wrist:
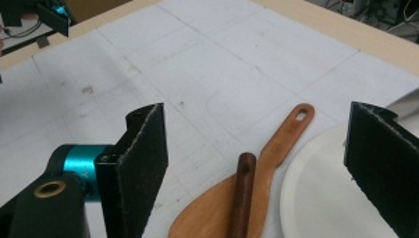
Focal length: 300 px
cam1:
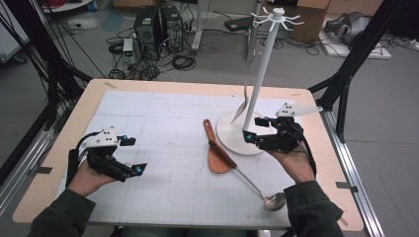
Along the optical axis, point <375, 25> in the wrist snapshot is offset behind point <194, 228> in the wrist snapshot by 127.8 centimetres.
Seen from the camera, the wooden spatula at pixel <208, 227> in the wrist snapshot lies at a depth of 27.0 centimetres.
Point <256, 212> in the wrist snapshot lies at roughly 27.2 centimetres from the camera.
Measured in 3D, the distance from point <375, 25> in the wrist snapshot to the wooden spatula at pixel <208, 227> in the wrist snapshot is 166.5 centimetres.
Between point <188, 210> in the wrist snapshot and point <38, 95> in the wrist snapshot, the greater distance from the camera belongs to point <38, 95> in the wrist snapshot.
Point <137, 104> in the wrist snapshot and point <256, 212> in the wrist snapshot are 22.7 centimetres apart.
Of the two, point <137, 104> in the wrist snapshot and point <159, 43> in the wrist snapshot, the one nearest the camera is point <137, 104> in the wrist snapshot.
